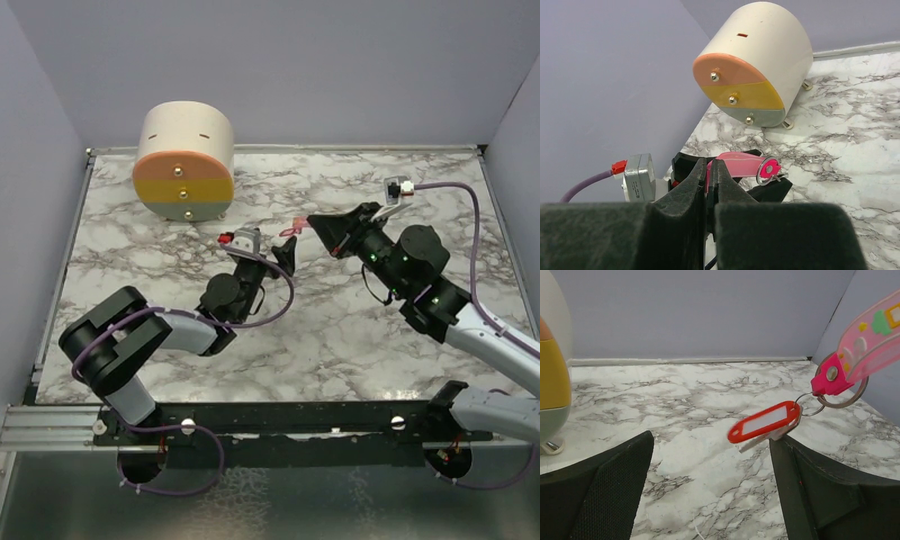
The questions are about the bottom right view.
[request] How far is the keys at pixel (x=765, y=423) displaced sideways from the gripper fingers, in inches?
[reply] 1.2 inches to the right
